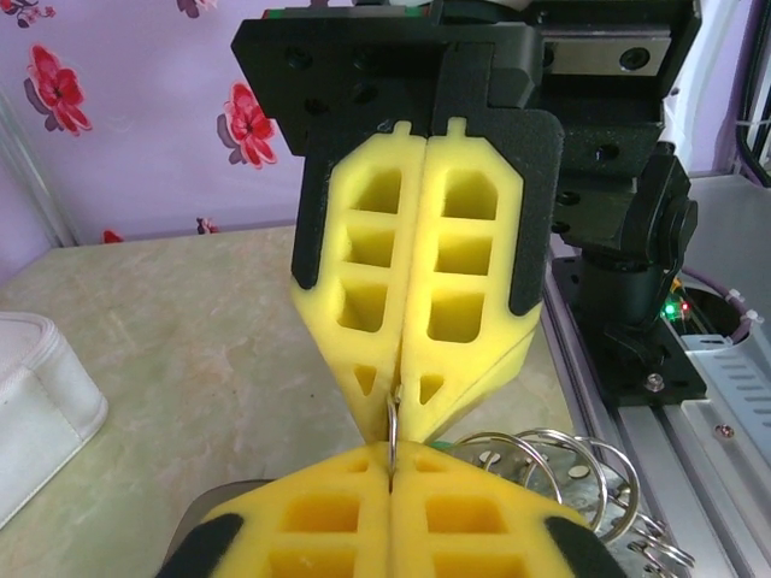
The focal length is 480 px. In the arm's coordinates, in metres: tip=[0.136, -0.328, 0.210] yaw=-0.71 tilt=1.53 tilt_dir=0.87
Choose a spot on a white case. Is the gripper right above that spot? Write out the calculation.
White case: at (52, 403)
Spot straight below the gripper: (391, 436)
Gap right in the picture ~ -0.278 m
Gap up in the picture ~ 0.179 m
Picture right, in the arm's axes = (cos(yaw), sin(yaw)) = (cos(-0.71), sin(-0.71)) = (0.758, -0.652)
Picture up, in the arm's axes = (-sin(yaw), cos(yaw)) = (0.652, 0.758)
Move = gap right * picture right + gap up * picture up = -0.278 * (0.758, -0.652) + 0.179 * (0.652, 0.758) = (-0.094, 0.317) m
Target = tip + move = (0.136, -0.328) + (-0.094, 0.317) = (0.042, -0.011) m
Distance to move = sqrt((-0.094)**2 + 0.317**2) = 0.331 m
Lined up (within 0.02 m)? 0.331 >= 0.02, so no
